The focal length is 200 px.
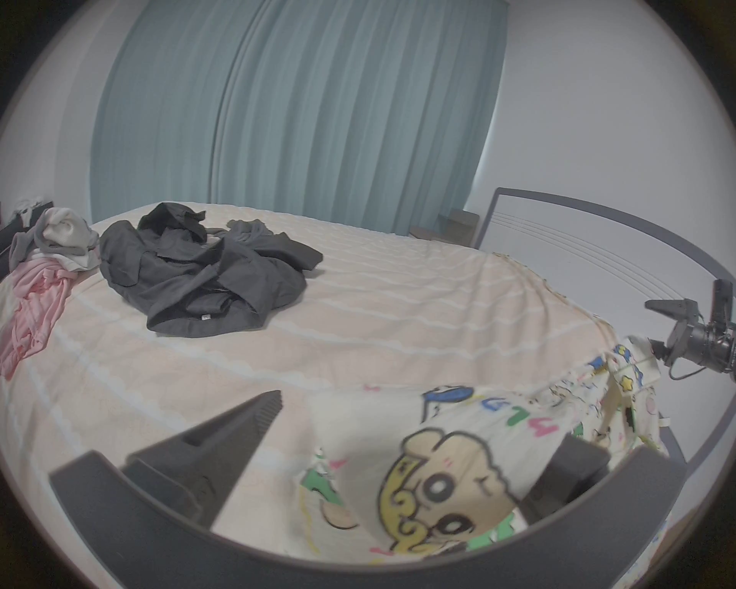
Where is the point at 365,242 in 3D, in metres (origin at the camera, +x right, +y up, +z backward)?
(-0.002, 0.198, -0.742)

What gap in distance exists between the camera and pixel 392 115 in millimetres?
944

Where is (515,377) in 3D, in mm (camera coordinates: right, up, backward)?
(217, -120, -233)

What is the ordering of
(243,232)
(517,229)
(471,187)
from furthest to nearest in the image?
1. (471,187)
2. (517,229)
3. (243,232)

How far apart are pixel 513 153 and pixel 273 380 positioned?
4.834 feet

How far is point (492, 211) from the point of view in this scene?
100.4cm

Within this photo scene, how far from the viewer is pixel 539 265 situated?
672 mm

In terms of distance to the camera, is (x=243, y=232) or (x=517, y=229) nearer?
(x=243, y=232)

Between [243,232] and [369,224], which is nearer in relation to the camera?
[243,232]

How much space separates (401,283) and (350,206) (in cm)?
95.0

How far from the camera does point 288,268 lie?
12.15 inches

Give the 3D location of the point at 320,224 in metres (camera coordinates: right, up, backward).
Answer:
(-0.211, 0.326, -0.880)

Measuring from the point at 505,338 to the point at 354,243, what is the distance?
55.2 cm

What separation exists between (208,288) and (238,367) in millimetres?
125

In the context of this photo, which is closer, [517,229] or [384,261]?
[384,261]

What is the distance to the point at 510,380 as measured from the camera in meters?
0.23

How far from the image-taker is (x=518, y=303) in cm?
37.5

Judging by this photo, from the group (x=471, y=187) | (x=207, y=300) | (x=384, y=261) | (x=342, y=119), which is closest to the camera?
(x=207, y=300)

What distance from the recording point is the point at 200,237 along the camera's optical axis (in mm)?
338

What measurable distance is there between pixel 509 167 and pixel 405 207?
72.4 centimetres

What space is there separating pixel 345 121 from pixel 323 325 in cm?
124.6

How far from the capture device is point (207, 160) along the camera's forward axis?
886mm

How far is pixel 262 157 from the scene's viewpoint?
97.5 cm
